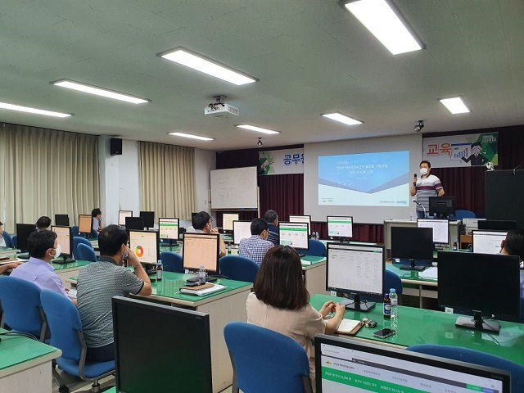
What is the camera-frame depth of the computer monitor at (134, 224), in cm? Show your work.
Edges: (125, 223), (144, 223)
Physical span parallel to the image plane ≈ 35.9 cm
Apparent span = 144 − 125 = 19 px
Focal length ≈ 370 px
Distance from the camera = focal length × physical span / apparent span = 370 × 35.9 / 19 = 699.1 cm
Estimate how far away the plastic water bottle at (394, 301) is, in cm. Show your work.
Edges: (393, 288), (395, 319)
Physical span parallel to the image plane ≈ 20.8 cm
Apparent span = √((395 − 393)² + (319 − 288)²) = 31 px
Distance from the camera = focal length × physical span / apparent span = 370 × 20.8 / 31 = 248.3 cm
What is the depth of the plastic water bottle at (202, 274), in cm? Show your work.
Edges: (201, 265), (202, 284)
Physical span parallel to the image plane ≈ 17.7 cm
Apparent span = √((202 − 201)² + (284 − 265)²) = 19 px
Distance from the camera = focal length × physical span / apparent span = 370 × 17.7 / 19 = 344.7 cm
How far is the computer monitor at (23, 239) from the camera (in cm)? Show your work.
Edges: (25, 223), (25, 252)
Physical span parallel to the image plane ≈ 39.4 cm
Apparent span = 252 − 223 = 29 px
Distance from the camera = focal length × physical span / apparent span = 370 × 39.4 / 29 = 502.7 cm
